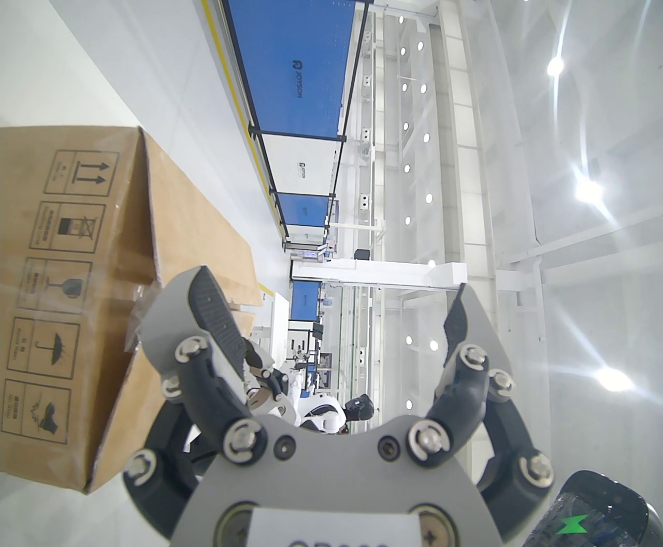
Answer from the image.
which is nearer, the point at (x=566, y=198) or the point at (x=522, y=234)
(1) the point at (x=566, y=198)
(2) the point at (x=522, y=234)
1
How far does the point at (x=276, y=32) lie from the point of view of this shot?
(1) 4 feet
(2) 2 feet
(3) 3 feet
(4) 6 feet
4
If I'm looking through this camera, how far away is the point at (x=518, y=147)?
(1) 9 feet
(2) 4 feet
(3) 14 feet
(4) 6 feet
3
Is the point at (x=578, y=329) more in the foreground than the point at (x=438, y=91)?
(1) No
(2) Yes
2
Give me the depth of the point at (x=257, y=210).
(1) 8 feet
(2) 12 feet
2
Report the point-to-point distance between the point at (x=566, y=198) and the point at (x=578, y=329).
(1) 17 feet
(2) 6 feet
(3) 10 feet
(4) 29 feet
2
